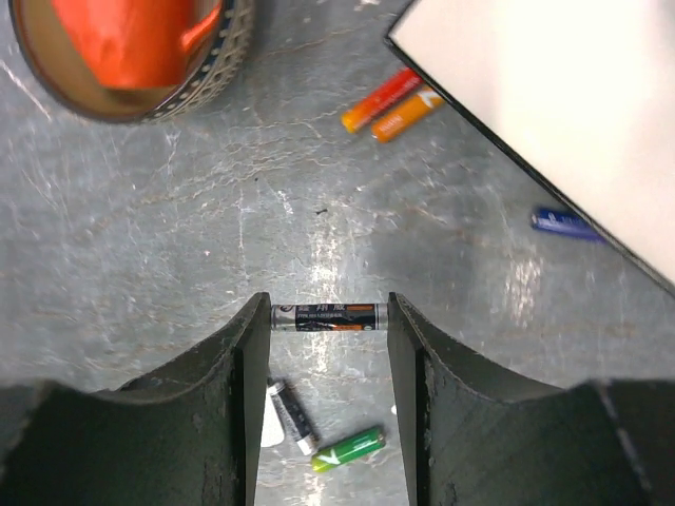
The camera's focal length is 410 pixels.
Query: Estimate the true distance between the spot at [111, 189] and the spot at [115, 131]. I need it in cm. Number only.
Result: 3.5
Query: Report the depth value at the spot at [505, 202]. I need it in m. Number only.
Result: 0.187
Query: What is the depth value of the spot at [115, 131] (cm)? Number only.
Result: 24.7
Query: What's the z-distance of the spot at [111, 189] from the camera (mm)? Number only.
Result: 252
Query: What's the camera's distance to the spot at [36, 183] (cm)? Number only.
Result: 27.0
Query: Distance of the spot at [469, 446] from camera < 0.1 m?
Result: Yes.
